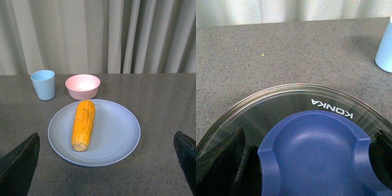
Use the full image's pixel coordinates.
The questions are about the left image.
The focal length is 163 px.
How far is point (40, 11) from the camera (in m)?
0.586
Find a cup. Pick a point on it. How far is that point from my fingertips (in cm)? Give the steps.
Where the fingertips would meet: at (105, 136), depth ≈ 10.0 cm
Cup: at (43, 84), depth ≈ 50.8 cm
Forward = object depth - fingertip depth = 50.8 - 10.0 = 40.8 cm
Right of the fingertips ≈ -16.2 cm
Down from the fingertips ≈ -7.0 cm
Distance = √(forward² + right² + down²) = √(40.8² + (-16.2)² + (-7.0)²) = 44.5 cm
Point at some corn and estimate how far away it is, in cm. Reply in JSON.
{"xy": [83, 124], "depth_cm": 38.0}
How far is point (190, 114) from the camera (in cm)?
48.4
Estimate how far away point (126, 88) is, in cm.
61.3
